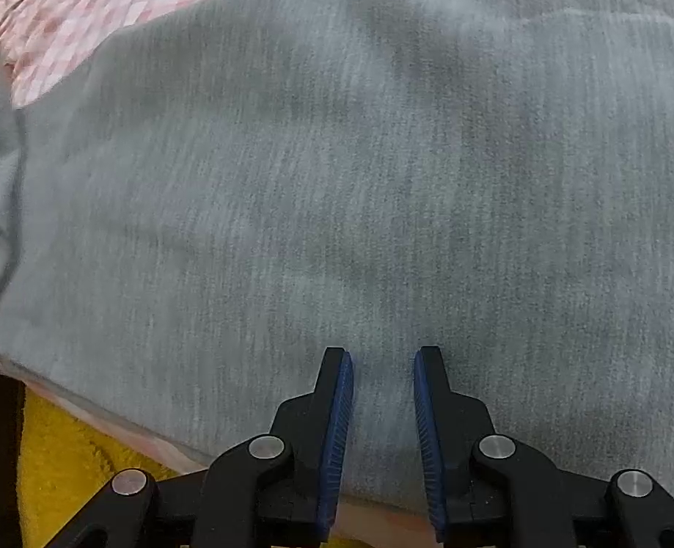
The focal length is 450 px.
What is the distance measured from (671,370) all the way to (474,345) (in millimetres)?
48

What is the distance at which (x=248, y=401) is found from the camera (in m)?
0.133

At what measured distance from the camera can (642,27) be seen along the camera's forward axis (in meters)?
0.084

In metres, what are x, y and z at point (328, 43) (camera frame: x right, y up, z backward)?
(-0.004, 0.074, -0.133)

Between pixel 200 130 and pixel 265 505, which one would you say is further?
pixel 200 130

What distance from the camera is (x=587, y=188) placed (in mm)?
93

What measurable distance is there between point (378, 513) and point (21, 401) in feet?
1.044

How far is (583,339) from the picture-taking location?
0.091 meters

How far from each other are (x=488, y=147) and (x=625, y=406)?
7.2 cm

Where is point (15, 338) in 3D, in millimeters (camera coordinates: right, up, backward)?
(-185, -39, -210)

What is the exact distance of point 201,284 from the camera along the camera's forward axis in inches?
5.84

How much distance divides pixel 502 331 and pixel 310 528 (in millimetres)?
62

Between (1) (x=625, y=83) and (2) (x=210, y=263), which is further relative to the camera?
(2) (x=210, y=263)

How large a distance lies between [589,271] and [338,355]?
6.4 cm

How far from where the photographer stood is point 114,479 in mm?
73

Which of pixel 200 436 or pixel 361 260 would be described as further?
pixel 200 436

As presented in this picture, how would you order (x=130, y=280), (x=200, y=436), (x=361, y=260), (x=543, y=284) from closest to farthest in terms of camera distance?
(x=543, y=284) → (x=361, y=260) → (x=200, y=436) → (x=130, y=280)

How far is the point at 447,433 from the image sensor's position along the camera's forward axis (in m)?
0.083

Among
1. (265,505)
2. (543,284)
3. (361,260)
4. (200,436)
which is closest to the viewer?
(265,505)

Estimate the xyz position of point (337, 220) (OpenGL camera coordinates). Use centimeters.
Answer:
(0.0, 1.5, -12.7)

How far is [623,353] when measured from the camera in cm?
8.6

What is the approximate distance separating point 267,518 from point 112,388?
12.6 cm

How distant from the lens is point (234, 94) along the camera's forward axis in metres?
0.153
